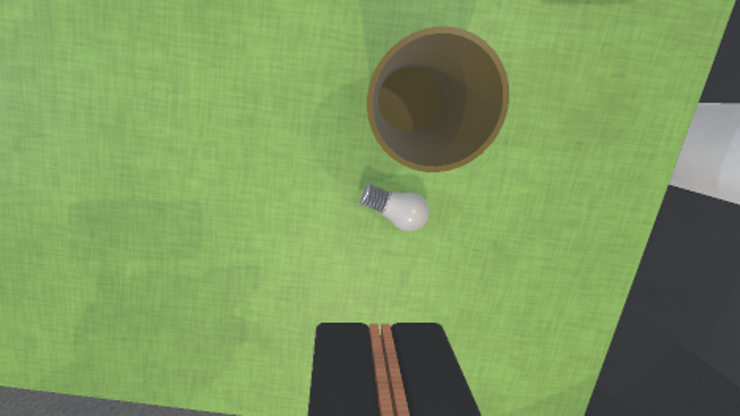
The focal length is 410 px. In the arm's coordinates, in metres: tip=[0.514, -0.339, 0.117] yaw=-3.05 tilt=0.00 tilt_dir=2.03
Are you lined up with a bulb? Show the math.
Bulb: pixel (397, 206)
Where the gripper would land: (352, 179)
Gap right in the picture ≈ 0.031 m
Gap up in the picture ≈ -0.015 m
Picture right, in the arm's axes = (cos(yaw), sin(yaw)) = (cos(-3.05), sin(-3.05)) = (-0.996, -0.091)
Picture up, in the arm's axes = (-sin(yaw), cos(yaw)) = (0.091, -0.996)
Move = gap right * picture right + gap up * picture up = 0.031 * (-0.996, -0.091) + (-0.015) * (0.091, -0.996) = (-0.032, 0.012) m
Target = tip + move = (0.514, -0.339) + (-0.032, 0.012) = (0.482, -0.327) m
Length of the move = sqrt((-0.032)^2 + 0.012^2) = 0.034 m
Lined up (within 0.02 m)? 0.034 >= 0.02, so no
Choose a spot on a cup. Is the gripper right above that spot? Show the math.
Cup: pixel (438, 98)
Where the gripper would land: (352, 179)
Gap right in the picture ≈ 0.059 m
Gap up in the picture ≈ 0.057 m
Picture right, in the arm's axes = (cos(yaw), sin(yaw)) = (cos(-3.05), sin(-3.05)) = (-0.996, -0.091)
Picture up, in the arm's axes = (-sin(yaw), cos(yaw)) = (0.091, -0.996)
Move = gap right * picture right + gap up * picture up = 0.059 * (-0.996, -0.091) + 0.057 * (0.091, -0.996) = (-0.054, -0.062) m
Target = tip + move = (0.514, -0.339) + (-0.054, -0.062) = (0.460, -0.401) m
Length of the move = sqrt((-0.054)^2 + (-0.062)^2) = 0.082 m
Lined up (within 0.02 m)? 0.082 >= 0.02, so no
